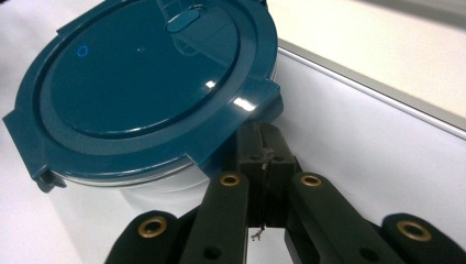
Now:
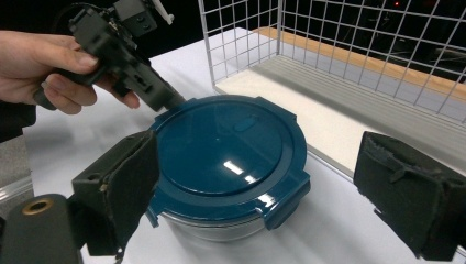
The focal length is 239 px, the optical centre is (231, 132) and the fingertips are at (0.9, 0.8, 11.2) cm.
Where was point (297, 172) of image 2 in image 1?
[262, 75]
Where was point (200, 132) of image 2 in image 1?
[117, 43]
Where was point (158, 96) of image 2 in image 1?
out of view
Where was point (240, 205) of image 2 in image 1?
[167, 145]
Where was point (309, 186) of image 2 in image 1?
[282, 103]
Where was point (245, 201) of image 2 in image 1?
[180, 137]
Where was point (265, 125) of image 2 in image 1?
[214, 16]
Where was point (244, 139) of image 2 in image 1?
[182, 40]
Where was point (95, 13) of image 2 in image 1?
out of view
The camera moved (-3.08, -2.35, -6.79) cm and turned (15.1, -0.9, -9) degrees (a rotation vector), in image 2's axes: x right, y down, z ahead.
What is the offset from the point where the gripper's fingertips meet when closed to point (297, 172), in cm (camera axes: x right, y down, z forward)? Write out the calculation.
Same point in image 1: (262, 75)
Lens distortion: small
Corrected for the turn = (262, 75) rotated by (-15.1, 0.9, 9) degrees = (268, 144)
Parallax in x = 268 - 297 = -29 px
Pixels from centre = 268 - 231 = 37 px
Depth = (focal length * move right - pixels from centre * move ahead) / parallax = (239 * (-3.08) - 37 * (-6.79)) / (-29) = (-736.12 - (-251.23)) / (-29) = -484.89 / (-29) = 16.7 cm
Right of the camera = (x - centre x) * depth / focal length = (297 - 231) * 16.7 / 239 = 4.6 cm
Down from the camera = (y - centre y) * depth / focal length = (172 - 132) * 16.7 / 239 = 2.8 cm
From the fingertips = (right, down, depth) - fingertips = (4.6, 2.8, 16.7) - (0.9, 0.8, 11.2) = (3.7, 2.0, 5.5) cm
Between the fingers? no
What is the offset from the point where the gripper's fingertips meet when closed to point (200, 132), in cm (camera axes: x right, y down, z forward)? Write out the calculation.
Same point in image 1: (117, 43)
Lens distortion: small
Corrected for the turn = (117, 43) rotated by (-15.1, 0.9, 9) degrees = (138, 95)
Parallax in x = 138 - 200 = -62 px
Pixels from centre = 138 - 231 = -93 px
Depth = (focal length * move right - pixels from centre * move ahead) / parallax = (239 * (-3.08) - (-93) * (-6.79)) / (-62) = (-736.12 - 631.47) / (-62) = -1367.59 / (-62) = 22.1 cm
Right of the camera = (x - centre x) * depth / focal length = (200 - 231) * 22.1 / 239 = -2.9 cm
Down from the camera = (y - centre y) * depth / focal length = (132 - 132) * 22.1 / 239 = 0.0 cm
From the fingertips = (right, down, depth) - fingertips = (-2.9, 0.0, 22.1) - (0.9, 0.8, 11.2) = (-3.8, -0.8, 10.9) cm
Between the fingers? no
